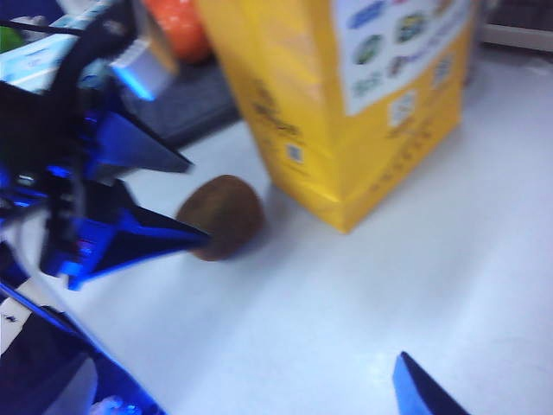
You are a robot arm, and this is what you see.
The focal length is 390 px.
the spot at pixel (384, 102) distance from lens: 233 mm.
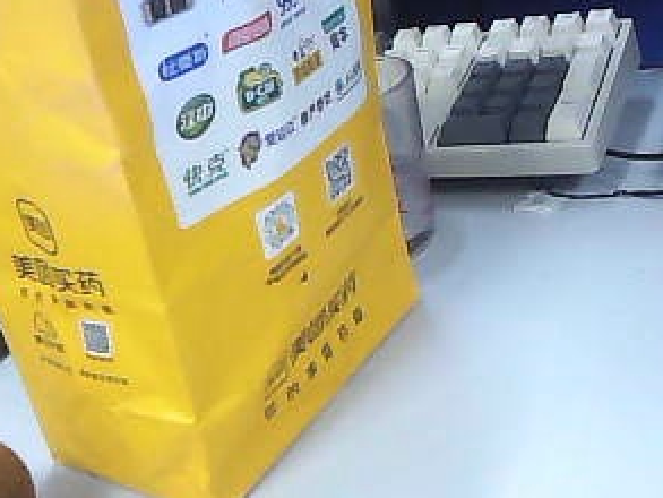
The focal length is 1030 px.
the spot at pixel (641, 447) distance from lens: 369 mm.
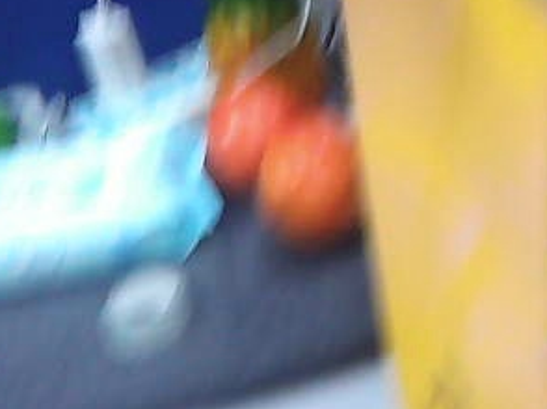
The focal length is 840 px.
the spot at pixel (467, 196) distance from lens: 247 mm.
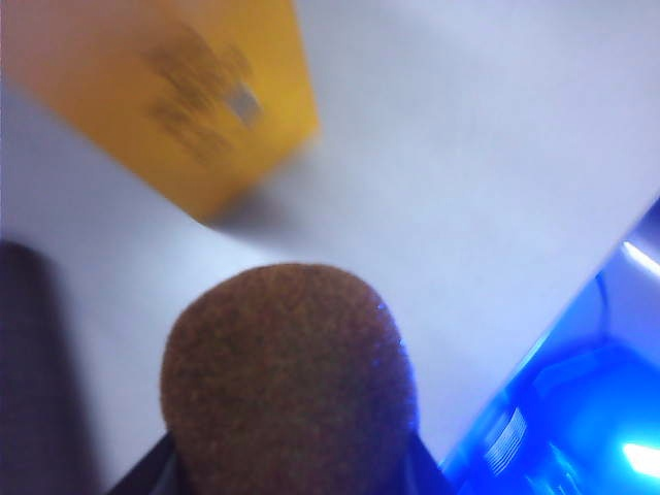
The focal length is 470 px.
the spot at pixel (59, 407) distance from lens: 261 mm.
